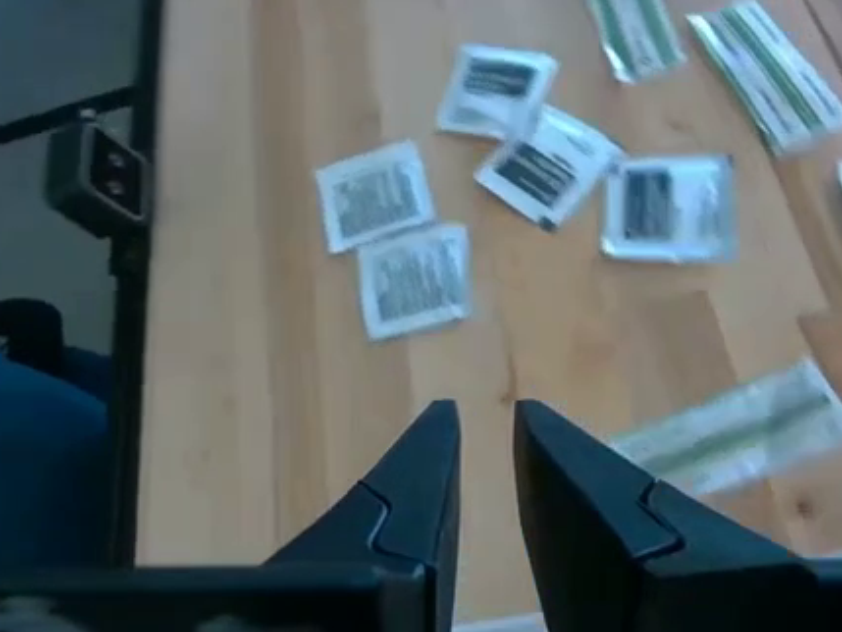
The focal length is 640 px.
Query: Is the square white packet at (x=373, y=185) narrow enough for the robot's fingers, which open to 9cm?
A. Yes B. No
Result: A.
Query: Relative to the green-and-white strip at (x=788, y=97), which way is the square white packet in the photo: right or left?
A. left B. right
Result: A.
